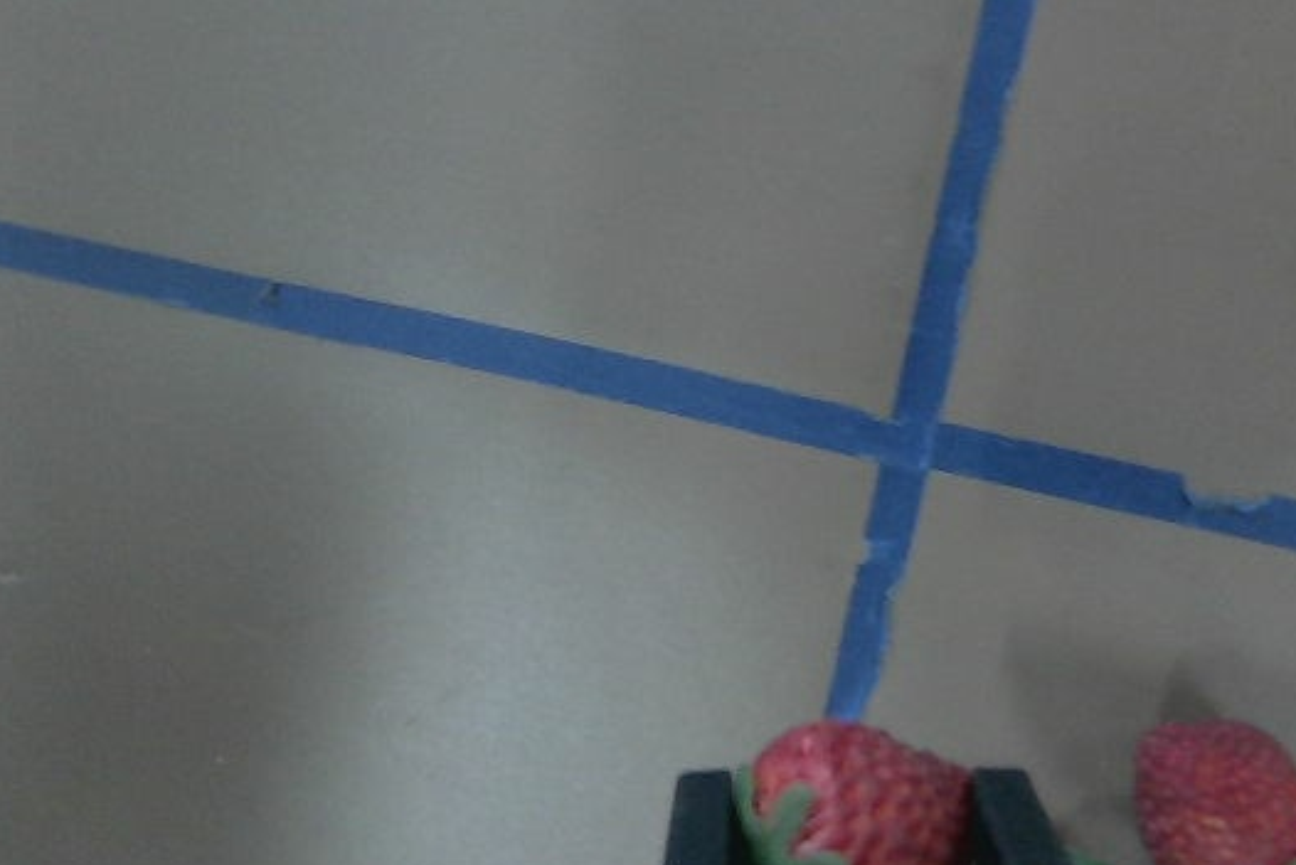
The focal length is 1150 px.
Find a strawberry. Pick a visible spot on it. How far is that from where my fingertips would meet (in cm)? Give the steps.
Where the fingertips would meet: at (852, 842), depth ≈ 16.0 cm
Strawberry: at (851, 814), depth ≈ 13.6 cm
Forward = object depth − fingertip depth = 13.6 − 16.0 = -2.4 cm
Right of the fingertips ≈ -0.2 cm
Down from the fingertips ≈ -1.2 cm
Distance = √(forward² + right² + down²) = √((-2.4)² + (-0.2)² + (-1.2)²) = 2.7 cm
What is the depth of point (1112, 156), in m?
0.220
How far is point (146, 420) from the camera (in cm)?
24.6
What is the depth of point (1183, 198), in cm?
21.9
